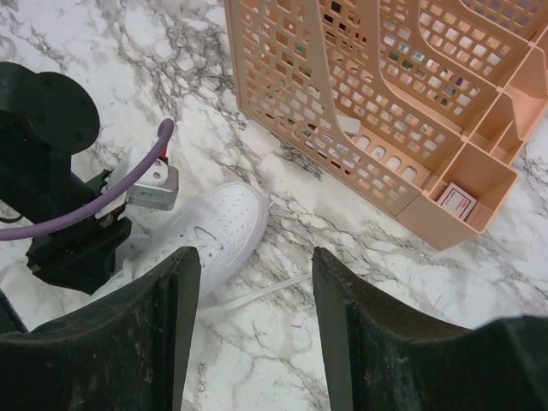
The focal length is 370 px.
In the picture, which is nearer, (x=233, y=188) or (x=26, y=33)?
(x=233, y=188)

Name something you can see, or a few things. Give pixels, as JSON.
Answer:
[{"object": "loose lace", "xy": [269, 288]}]

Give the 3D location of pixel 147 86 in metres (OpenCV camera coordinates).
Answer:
(-0.177, -0.167, 0.517)

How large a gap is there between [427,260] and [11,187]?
1.407ft

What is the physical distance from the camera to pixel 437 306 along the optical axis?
1.405ft

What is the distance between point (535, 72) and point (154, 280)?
0.537 meters

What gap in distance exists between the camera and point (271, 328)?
0.418m

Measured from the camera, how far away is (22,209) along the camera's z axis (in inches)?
12.06

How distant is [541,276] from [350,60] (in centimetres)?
33.8

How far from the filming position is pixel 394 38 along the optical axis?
0.466m

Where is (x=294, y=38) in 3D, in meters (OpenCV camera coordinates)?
(0.017, -0.143, 0.318)

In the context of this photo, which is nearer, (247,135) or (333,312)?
(333,312)

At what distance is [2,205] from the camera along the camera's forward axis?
459 millimetres

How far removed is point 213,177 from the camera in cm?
47.4

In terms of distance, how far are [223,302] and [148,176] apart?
0.597 feet

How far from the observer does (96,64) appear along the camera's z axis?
528mm

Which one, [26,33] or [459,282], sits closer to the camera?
[459,282]

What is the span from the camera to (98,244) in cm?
32.7
